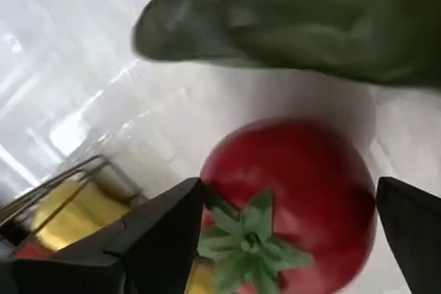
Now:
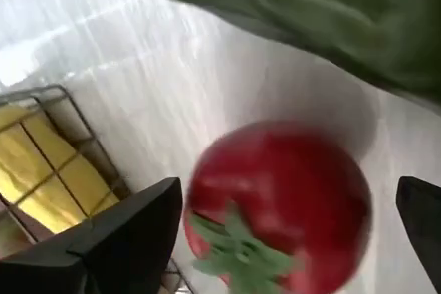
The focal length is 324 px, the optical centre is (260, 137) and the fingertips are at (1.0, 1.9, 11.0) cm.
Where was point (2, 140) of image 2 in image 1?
[65, 215]
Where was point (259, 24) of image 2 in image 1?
[246, 60]
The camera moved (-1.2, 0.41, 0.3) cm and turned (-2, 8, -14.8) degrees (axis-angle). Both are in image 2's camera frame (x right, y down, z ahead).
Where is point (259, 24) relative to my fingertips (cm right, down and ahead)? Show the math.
In image 1: (246, 60)
Lens distortion: small
Without the rotation = (246, 60) rotated by (2, -8, 14.8) degrees = (222, 40)
Disparity in x = 222 - 259 = -37 px
Pixels from centre = 222 - 260 = -38 px
Depth = (focal length * move right - pixels from centre * move ahead) / disparity = (324 * (-1.2) - (-38) * 0.3) / (-37) = (-388.8 - (-11.4)) / (-37) = -377.4 / (-37) = 10.2 cm
Right of the camera = (x - centre x) * depth / focal length = (259 - 260) * 10.2 / 324 = 0.0 cm
Down from the camera = (y - centre y) * depth / focal length = (24 - 137) * 10.2 / 324 = -3.6 cm
From the fingertips = (right, down, depth) - fingertips = (0.0, -3.6, 10.2) - (1.0, 1.9, 11.0) = (-1.0, -5.5, -0.8) cm
Between the fingers? no
